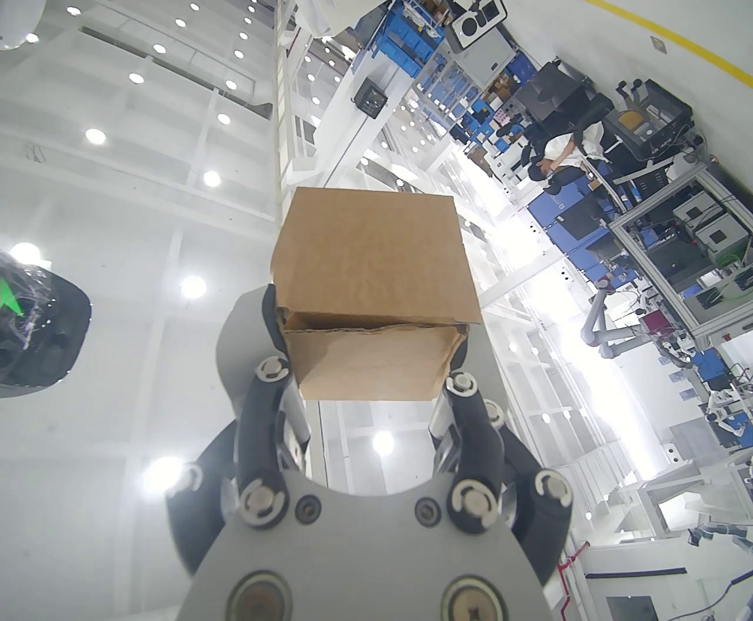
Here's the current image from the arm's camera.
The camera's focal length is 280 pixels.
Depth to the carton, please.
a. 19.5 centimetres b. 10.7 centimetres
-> b.
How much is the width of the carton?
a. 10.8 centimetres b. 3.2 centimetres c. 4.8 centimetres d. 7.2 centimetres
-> d.
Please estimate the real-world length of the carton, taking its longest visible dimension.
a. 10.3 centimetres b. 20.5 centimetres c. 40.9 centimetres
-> a.
